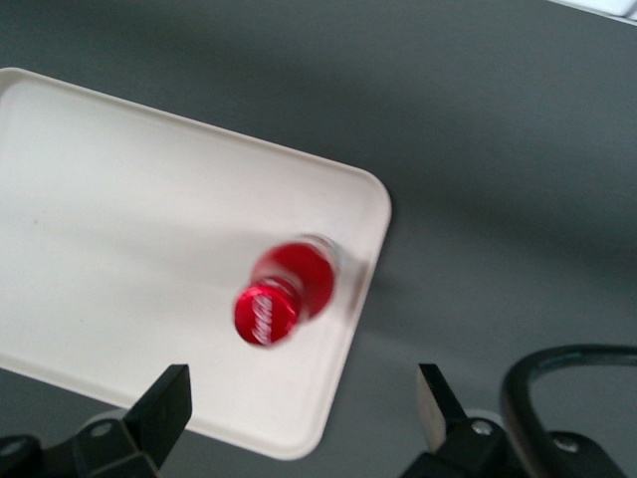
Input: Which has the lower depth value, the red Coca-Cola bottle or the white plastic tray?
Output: The red Coca-Cola bottle.
